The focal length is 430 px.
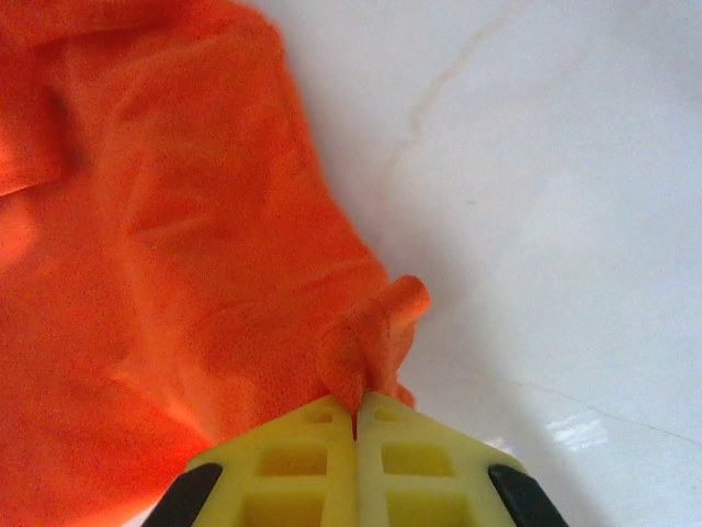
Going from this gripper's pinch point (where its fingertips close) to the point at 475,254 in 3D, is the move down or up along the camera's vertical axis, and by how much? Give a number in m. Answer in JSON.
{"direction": "up", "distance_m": 0.038}

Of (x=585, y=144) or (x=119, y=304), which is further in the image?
(x=119, y=304)

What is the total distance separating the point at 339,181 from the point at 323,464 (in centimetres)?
16.0

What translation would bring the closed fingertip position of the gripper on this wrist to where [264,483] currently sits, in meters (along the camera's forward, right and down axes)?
(-0.034, -0.013, -0.003)

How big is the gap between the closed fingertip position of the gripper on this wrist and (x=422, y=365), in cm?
11.8

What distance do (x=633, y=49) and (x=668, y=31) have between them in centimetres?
1.5

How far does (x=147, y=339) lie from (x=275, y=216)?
0.273 ft

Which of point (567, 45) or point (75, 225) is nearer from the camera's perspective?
point (567, 45)

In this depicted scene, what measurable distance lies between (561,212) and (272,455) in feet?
0.566

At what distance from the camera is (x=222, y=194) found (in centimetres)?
20.4

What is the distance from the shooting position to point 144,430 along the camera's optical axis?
0.214m

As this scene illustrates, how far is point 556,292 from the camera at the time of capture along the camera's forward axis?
195 mm

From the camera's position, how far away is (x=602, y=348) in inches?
7.53

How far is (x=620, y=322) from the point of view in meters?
0.190

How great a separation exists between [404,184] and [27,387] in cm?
22.7

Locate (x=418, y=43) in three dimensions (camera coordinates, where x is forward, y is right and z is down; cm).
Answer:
(20.5, 3.3, -10.5)

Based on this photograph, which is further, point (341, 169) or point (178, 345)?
point (341, 169)

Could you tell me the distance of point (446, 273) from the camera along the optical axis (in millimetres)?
204

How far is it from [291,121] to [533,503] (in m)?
0.191

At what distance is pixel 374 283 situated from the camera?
0.193 meters

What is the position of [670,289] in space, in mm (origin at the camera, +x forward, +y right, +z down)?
(186, 140, 11)

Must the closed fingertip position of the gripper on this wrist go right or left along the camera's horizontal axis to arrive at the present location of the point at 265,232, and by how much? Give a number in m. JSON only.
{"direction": "left", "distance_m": 0.040}

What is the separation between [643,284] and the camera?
0.188 m

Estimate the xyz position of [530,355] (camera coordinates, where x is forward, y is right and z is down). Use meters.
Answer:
(0.197, 0.083, 0.042)

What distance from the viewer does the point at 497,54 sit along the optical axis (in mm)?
198
